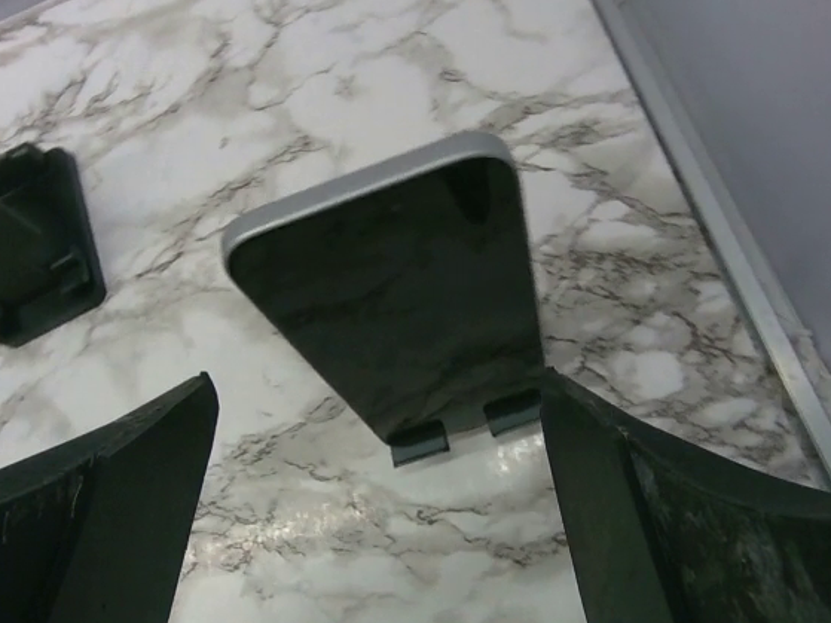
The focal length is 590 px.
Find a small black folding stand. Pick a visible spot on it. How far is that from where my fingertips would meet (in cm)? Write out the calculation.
Where the fingertips would meet: at (376, 389), depth ≈ 14.9 cm
Small black folding stand: at (5, 223), depth ≈ 28.6 cm
Ahead = object depth - fingertip depth = 28.6 - 14.9 = 13.7 cm
Right of the fingertips ≈ -19.0 cm
Down from the fingertips ≈ -6.4 cm
Total distance = √(ahead² + right² + down²) = √(13.7² + (-19.0)² + (-6.4)²) = 24.3 cm
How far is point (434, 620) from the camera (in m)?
0.25
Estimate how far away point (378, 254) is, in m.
0.14
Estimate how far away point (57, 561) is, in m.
0.08
